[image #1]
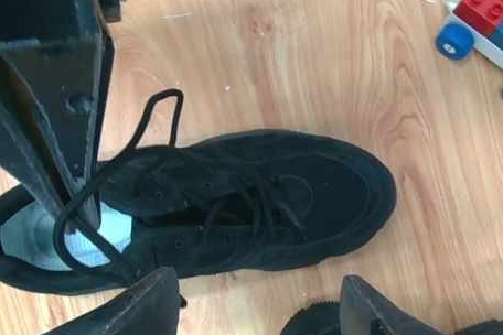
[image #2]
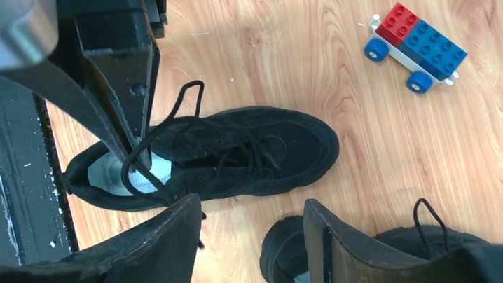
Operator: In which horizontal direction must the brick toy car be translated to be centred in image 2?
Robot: Left
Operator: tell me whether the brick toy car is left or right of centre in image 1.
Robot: Right
